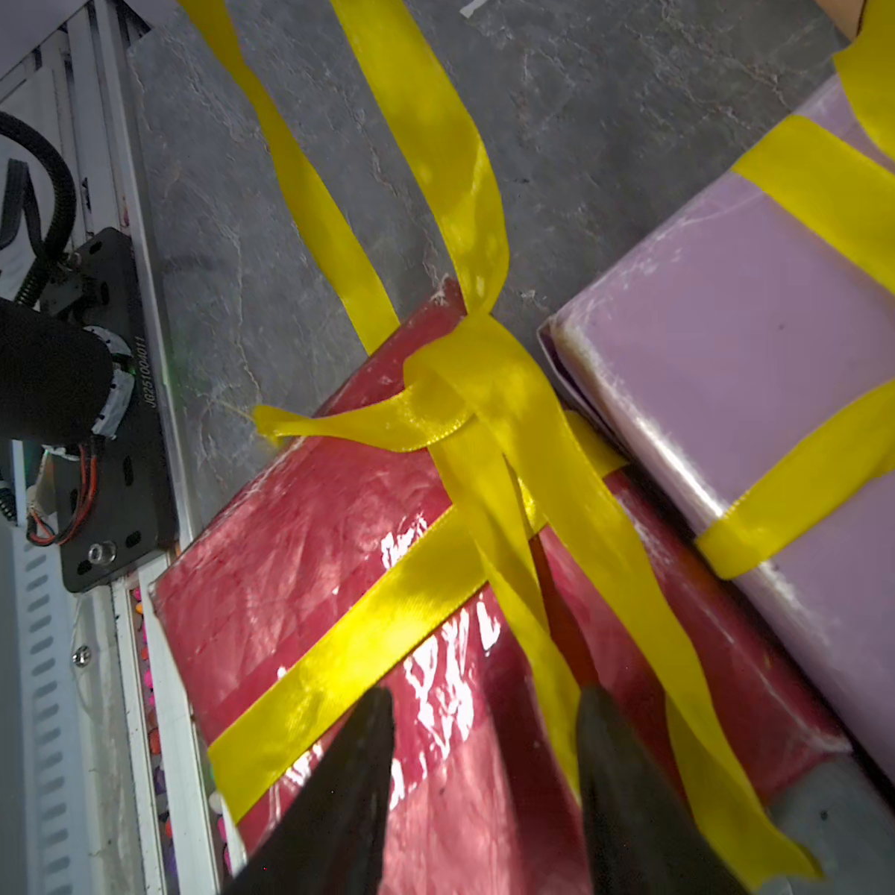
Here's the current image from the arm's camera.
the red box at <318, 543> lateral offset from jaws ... left: 46 millimeters
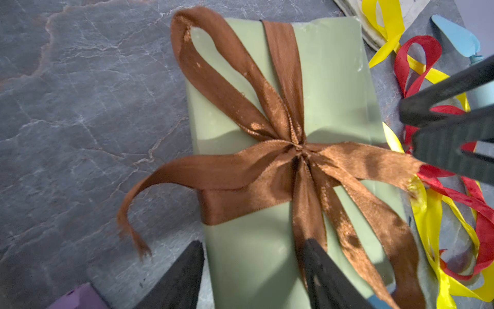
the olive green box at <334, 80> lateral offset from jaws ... right: 59 millimeters
